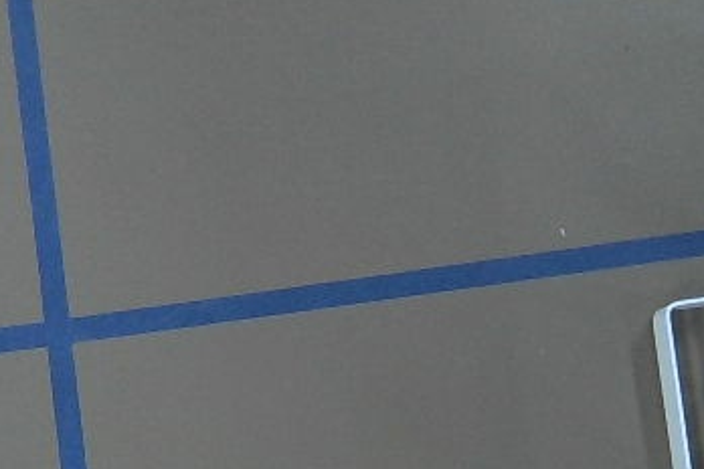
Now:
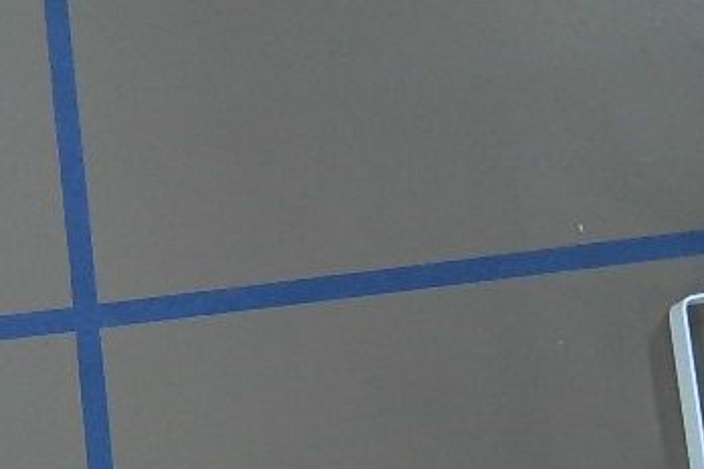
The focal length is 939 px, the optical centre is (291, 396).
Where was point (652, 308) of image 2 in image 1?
[635, 314]
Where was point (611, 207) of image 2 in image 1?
[594, 210]
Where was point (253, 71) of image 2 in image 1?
[225, 74]
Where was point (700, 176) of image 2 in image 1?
[685, 177]
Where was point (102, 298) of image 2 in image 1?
[73, 312]
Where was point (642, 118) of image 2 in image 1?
[625, 117]
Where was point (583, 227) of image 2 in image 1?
[565, 232]
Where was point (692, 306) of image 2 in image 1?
[676, 311]
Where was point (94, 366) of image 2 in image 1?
[67, 382]
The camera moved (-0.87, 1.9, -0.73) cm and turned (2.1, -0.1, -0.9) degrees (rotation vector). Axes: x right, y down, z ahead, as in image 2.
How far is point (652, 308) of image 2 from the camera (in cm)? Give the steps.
Match in image 1: (635, 314)
Lens distortion: small
Corrected for the turn = (635, 314) rotated by (-2.1, 0.1, 0.9) degrees = (637, 354)
Disparity in y = 354 - 308 = 46 px
Pixels from centre = 354 - 396 = -42 px
Depth = (focal length × move down - pixels from centre × move ahead) / disparity = (939 × 1.9 - (-42) × (-0.73)) / 46 = (1784.1 - 30.66) / 46 = 1753.44 / 46 = 38.1 cm
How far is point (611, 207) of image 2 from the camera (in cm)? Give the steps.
Match in image 1: (594, 210)
Lens distortion: small
Corrected for the turn = (594, 210) rotated by (-2.1, 0.1, 0.9) degrees = (596, 250)
Disparity in y = 250 - 207 = 43 px
Pixels from centre = 250 - 396 = -146 px
Depth = (focal length × move down - pixels from centre × move ahead) / disparity = (939 × 1.9 - (-146) × (-0.73)) / 43 = (1784.1 - 106.58) / 43 = 1677.52 / 43 = 39.0 cm
